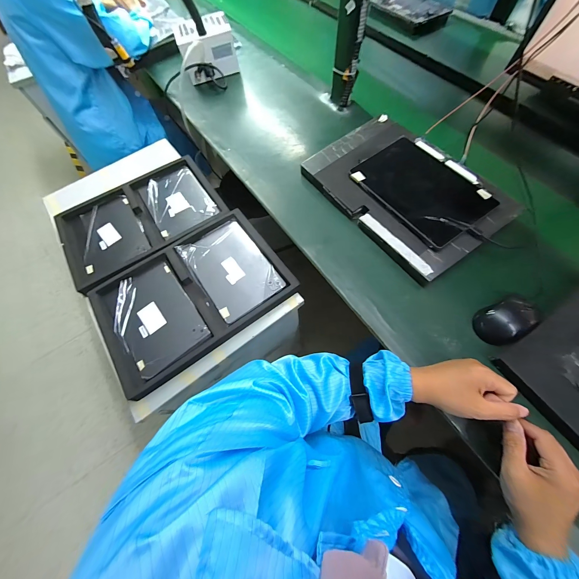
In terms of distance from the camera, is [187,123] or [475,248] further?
[187,123]

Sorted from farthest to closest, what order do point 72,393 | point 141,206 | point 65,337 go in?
point 65,337 → point 72,393 → point 141,206

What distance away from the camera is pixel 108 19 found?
28.24 inches

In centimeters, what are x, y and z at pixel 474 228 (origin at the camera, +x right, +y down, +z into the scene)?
(34.9, -11.6, 48.1)

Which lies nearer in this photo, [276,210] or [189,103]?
[276,210]

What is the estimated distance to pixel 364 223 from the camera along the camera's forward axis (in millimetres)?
517

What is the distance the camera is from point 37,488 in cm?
95.6

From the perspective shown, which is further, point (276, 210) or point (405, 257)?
point (276, 210)

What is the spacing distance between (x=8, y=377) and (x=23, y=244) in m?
0.734

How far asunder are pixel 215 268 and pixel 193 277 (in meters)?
0.058

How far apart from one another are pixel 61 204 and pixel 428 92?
4.065ft

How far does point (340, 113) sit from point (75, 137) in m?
0.942

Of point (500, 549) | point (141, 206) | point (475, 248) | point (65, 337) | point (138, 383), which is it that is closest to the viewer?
point (500, 549)

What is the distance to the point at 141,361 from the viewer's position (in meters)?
0.554

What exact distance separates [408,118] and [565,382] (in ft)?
3.172

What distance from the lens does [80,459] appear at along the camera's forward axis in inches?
39.68

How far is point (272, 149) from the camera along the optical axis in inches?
25.86

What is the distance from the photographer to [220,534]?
14.3 cm

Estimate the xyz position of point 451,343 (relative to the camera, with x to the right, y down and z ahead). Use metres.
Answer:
(0.278, 0.092, 0.436)

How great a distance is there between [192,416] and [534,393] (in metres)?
0.481

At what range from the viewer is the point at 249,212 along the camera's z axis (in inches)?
40.57

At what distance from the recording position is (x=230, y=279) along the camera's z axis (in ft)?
2.061

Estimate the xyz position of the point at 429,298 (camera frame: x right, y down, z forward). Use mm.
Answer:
(259, 16, 471)
